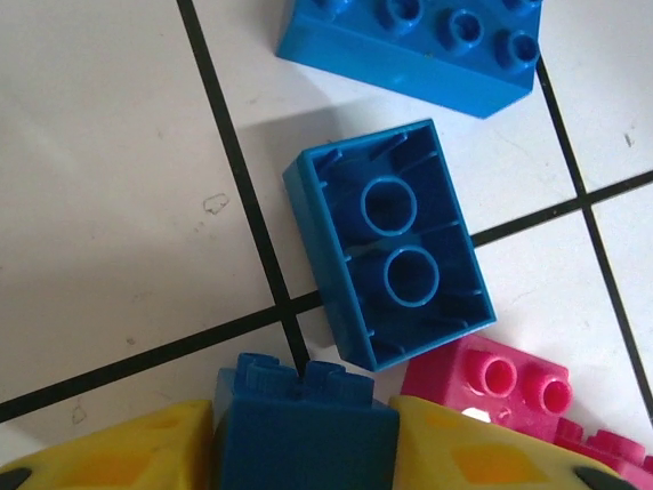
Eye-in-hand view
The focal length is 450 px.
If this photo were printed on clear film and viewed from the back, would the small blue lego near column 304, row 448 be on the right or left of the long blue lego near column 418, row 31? right
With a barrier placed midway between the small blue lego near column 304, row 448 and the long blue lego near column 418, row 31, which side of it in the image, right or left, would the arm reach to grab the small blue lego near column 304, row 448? left
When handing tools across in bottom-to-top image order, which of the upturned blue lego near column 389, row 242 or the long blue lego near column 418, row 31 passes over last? the long blue lego
